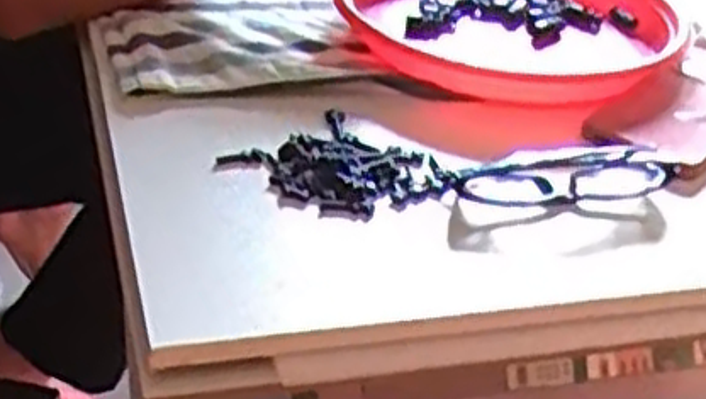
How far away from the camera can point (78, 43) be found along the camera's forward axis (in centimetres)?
78.9

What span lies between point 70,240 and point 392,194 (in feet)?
1.53

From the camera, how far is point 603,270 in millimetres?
598

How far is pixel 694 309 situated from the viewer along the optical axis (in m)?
0.58

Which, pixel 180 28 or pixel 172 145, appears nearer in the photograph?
pixel 172 145

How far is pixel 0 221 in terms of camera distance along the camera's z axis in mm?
1187

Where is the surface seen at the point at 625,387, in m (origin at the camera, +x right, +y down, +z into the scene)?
(0.173, 0.120, 0.694)

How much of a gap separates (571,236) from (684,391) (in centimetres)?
17.7

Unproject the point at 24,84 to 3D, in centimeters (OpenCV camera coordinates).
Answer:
(-26.1, -9.2, 84.0)

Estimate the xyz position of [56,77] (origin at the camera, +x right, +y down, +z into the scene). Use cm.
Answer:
(-23.4, -9.7, 83.7)

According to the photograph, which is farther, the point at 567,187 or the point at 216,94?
the point at 216,94

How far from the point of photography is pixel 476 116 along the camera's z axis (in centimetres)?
69.5

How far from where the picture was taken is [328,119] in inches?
26.75

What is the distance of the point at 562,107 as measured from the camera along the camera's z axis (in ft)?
2.32

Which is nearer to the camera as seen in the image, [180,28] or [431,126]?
[431,126]

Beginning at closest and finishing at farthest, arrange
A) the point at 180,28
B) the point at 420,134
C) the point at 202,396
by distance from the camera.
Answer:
the point at 202,396, the point at 420,134, the point at 180,28

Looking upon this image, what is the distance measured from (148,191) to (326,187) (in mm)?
101

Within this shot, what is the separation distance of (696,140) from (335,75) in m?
0.24

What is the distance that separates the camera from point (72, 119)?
2.869 ft

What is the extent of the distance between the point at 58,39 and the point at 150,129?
20.0cm

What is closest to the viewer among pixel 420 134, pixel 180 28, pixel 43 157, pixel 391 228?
pixel 391 228

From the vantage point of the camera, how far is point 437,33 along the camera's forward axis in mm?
811

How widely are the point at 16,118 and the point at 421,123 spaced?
1.200ft
